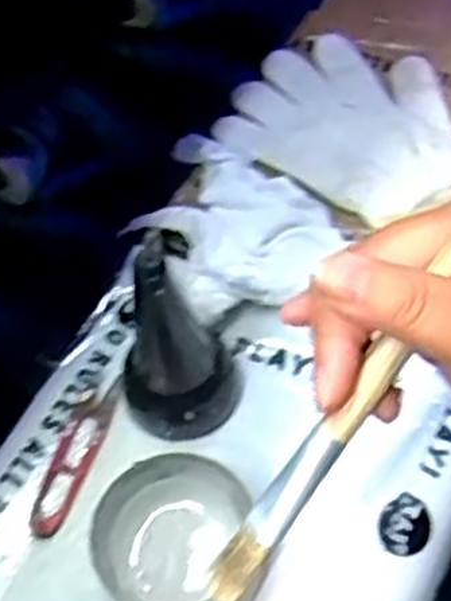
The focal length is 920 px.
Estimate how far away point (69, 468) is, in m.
0.53
